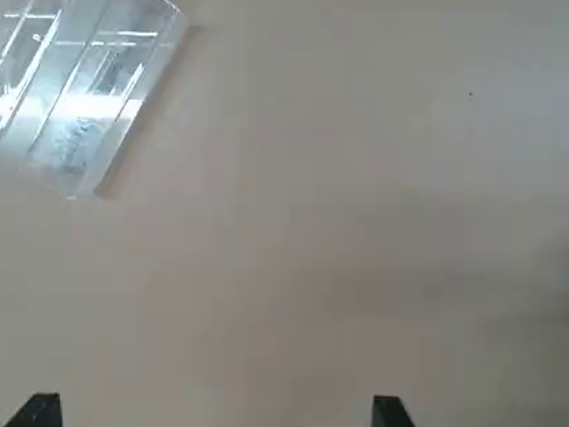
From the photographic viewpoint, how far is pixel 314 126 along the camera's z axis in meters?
0.632

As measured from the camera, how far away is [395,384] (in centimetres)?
67.4

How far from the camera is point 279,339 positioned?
66.1 cm

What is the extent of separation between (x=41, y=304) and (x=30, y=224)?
0.337 feet

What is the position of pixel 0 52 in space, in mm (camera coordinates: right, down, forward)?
(-322, -183, 582)

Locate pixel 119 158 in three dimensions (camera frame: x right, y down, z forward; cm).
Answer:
(-19.8, -6.5, 62.5)

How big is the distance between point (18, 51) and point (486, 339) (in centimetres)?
65.5

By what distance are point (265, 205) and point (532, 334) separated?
371 millimetres

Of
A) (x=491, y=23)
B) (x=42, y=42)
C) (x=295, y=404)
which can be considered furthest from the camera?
(x=295, y=404)

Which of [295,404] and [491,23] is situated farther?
[295,404]

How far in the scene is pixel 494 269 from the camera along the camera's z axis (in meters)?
0.662

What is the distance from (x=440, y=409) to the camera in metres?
0.681

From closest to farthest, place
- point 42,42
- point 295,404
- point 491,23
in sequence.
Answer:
point 42,42 → point 491,23 → point 295,404

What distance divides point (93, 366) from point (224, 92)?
1.249 feet

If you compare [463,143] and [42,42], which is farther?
[463,143]

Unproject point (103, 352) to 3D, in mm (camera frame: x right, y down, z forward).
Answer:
(-231, 177, 653)

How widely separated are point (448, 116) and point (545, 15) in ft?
0.505

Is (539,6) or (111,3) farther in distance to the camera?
(539,6)

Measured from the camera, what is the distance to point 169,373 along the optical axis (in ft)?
2.165

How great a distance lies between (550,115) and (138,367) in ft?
1.923

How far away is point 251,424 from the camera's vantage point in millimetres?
673

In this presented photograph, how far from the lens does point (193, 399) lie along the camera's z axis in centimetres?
66.5

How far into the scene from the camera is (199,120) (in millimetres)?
625
